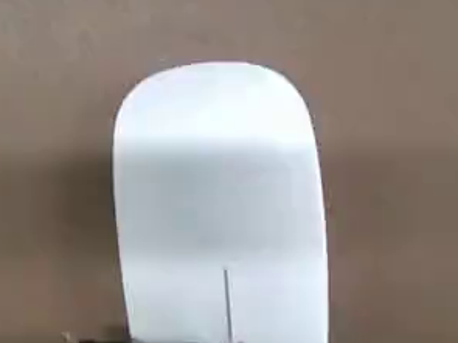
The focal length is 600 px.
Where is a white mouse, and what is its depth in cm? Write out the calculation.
Position in the image: (219, 194)
Edge pixels: (120, 253), (325, 236)
Apparent size = √((325 - 120)² + (253 - 236)²) = 206 px
Actual size ≈ 5.8 cm
Depth = focal length × actual size / apparent size = 600 × 5.8 / 206 = 16.9 cm
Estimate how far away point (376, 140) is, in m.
0.18
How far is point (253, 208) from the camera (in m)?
0.17
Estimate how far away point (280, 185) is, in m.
0.17
